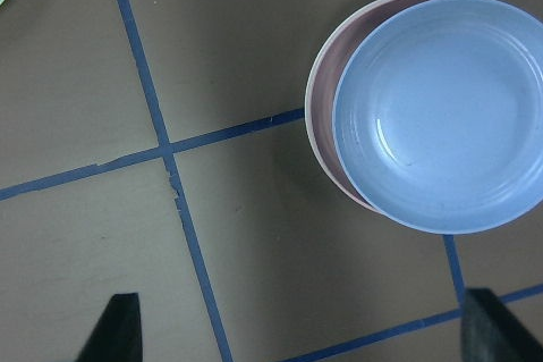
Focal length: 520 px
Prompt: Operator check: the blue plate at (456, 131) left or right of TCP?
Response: Right.

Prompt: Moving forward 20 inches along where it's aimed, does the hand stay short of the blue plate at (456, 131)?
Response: No.

